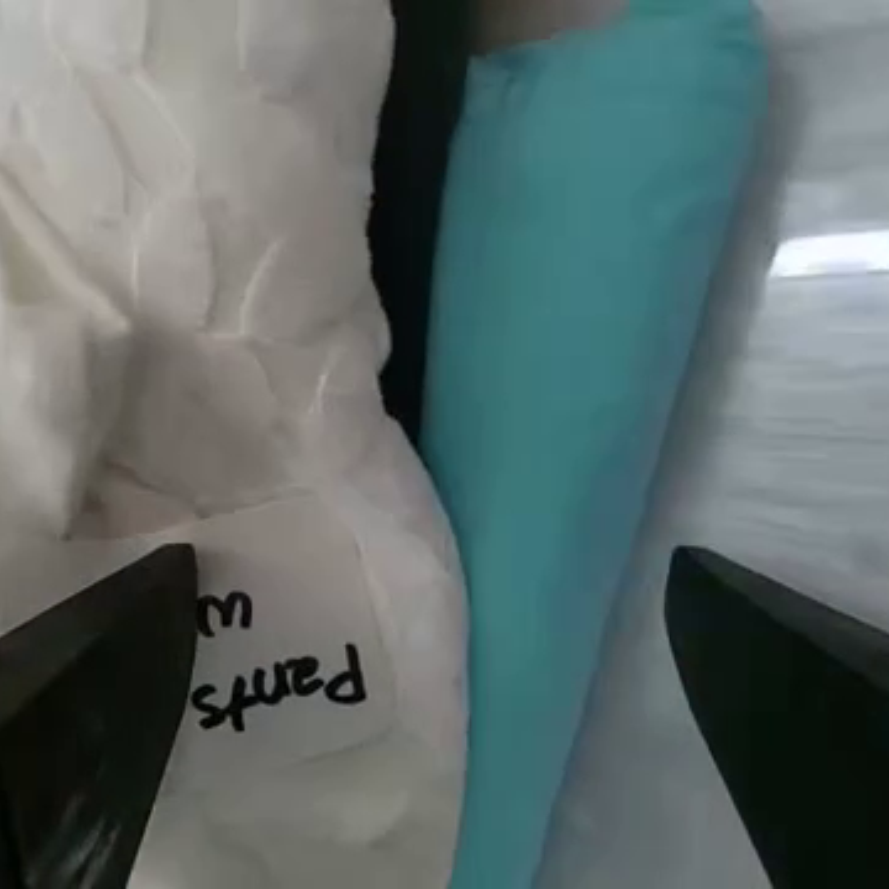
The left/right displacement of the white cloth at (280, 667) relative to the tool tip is 2.0 centimetres to the left.
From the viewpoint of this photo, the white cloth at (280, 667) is 10.5 centimetres away.
